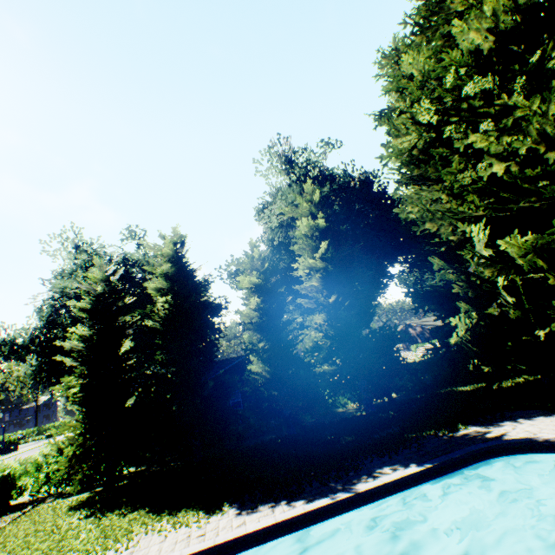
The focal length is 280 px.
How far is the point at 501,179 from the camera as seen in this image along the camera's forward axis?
517 inches

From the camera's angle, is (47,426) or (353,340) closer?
(353,340)

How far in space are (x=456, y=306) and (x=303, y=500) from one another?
41.7 ft

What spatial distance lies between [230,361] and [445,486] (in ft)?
76.2

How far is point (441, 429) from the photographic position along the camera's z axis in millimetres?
11461

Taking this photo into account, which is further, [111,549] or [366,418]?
[366,418]

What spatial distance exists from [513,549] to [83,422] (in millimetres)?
17661

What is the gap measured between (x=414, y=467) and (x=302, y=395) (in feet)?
26.8

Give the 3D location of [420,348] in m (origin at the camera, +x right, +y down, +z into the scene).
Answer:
(22.70, 11.25, 44.16)

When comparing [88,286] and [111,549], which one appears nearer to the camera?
[111,549]

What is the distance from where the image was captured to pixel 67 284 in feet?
89.0

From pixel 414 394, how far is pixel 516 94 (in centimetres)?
1796

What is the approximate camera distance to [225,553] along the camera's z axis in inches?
282

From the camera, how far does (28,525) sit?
11.4 meters

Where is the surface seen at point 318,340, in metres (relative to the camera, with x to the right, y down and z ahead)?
(2.76, 4.21, 18.58)

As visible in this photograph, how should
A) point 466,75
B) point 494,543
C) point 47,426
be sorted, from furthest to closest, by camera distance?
point 47,426 → point 466,75 → point 494,543

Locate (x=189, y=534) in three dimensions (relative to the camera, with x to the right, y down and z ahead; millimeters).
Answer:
(-2525, 7376, 7961)

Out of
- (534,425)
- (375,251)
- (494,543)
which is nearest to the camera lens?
(494,543)

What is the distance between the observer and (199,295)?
18.0 metres

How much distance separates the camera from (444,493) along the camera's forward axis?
8539 millimetres

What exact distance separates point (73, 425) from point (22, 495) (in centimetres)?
567

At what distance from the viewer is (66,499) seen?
1393cm

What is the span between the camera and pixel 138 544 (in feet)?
26.5
